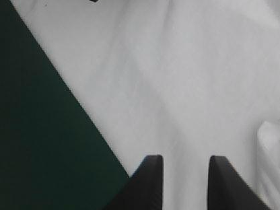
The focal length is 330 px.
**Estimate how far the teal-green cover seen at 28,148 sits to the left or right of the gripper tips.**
15.7 centimeters left.

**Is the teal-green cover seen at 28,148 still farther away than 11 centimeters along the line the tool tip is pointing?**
Yes.

